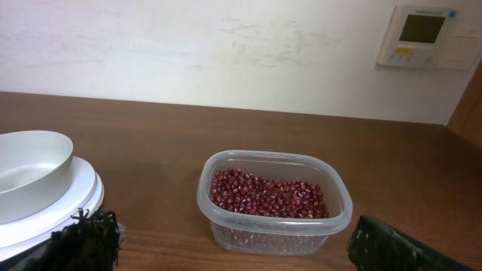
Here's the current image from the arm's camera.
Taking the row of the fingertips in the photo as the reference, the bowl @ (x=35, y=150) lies above it.
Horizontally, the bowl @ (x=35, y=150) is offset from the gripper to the left.
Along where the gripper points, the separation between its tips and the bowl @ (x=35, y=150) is 193 mm.
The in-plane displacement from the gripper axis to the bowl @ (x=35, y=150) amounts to 255 mm to the left and 72 mm down.
